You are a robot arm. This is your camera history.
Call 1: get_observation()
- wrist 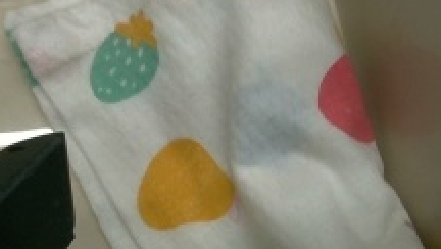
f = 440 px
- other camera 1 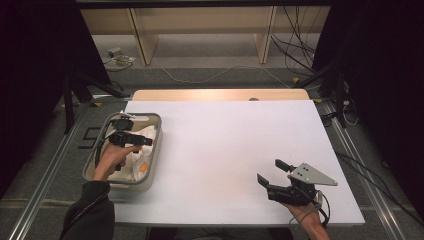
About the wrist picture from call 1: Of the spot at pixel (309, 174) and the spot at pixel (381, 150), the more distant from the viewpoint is the spot at pixel (381, 150).
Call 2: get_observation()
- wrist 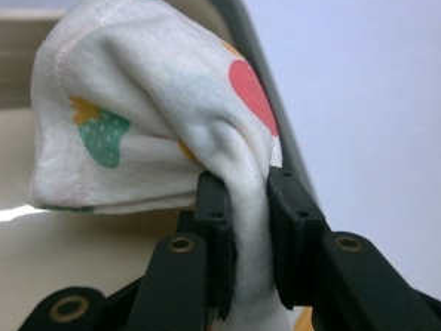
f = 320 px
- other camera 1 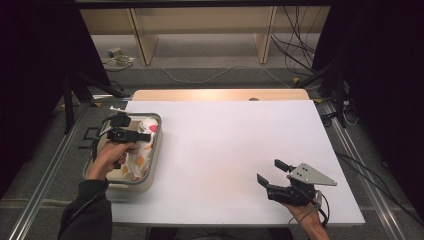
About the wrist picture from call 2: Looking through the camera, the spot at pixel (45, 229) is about 17.9 centimetres away.
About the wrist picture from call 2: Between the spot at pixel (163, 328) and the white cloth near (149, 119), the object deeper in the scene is the white cloth near (149, 119).
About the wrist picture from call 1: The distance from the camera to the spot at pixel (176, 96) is 16.4 centimetres.
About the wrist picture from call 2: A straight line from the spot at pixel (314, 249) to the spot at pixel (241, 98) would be 4.7 centimetres long.
